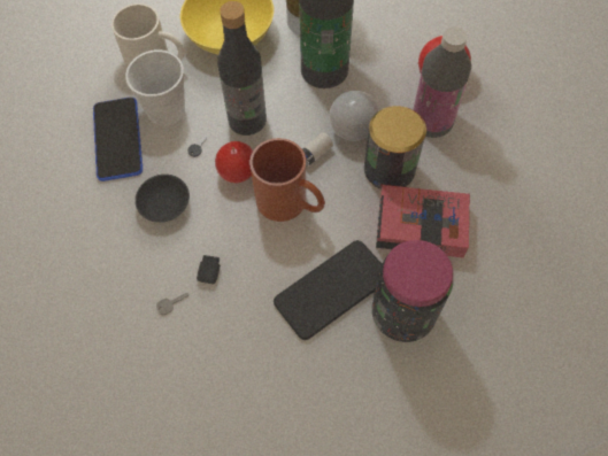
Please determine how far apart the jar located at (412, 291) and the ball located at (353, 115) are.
~307 mm
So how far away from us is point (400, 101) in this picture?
About 1055 mm from the camera.
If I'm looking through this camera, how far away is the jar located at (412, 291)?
The jar located at (412, 291) sits about 764 mm away.
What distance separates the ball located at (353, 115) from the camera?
Looks like 964 mm.
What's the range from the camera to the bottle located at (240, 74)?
904 mm, roughly.
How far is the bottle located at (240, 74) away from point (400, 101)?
Around 277 mm.
